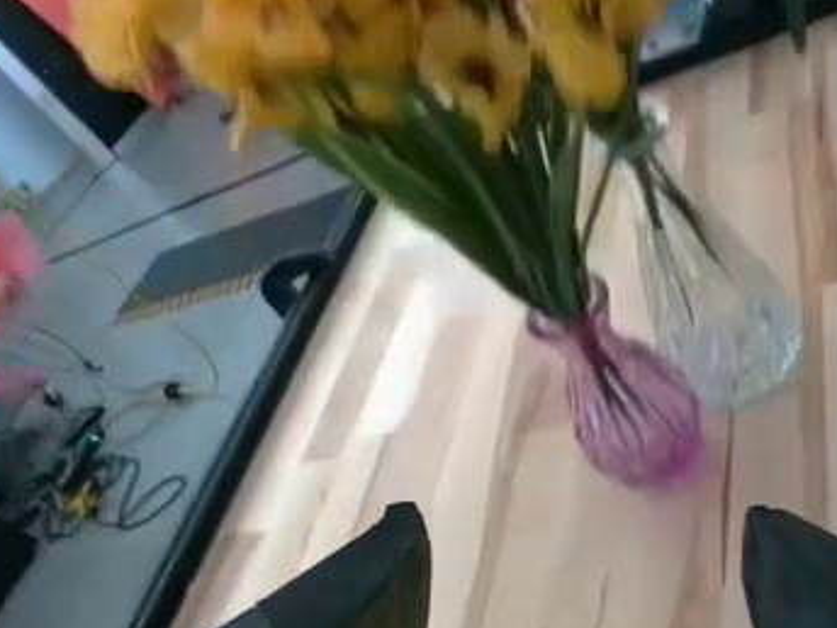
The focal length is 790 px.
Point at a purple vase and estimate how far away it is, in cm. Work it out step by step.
Location: (633, 407)
Endpoints: (573, 420), (675, 364)
Size in the image = √((675 − 573)² + (420 − 364)²) = 116 px
Physical size ≈ 5.2 cm
Distance = focal length × physical size / size in the image = 790 × 5.2 / 116 = 35.4 cm
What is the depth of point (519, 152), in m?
0.240
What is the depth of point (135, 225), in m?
4.073
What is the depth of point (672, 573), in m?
0.351
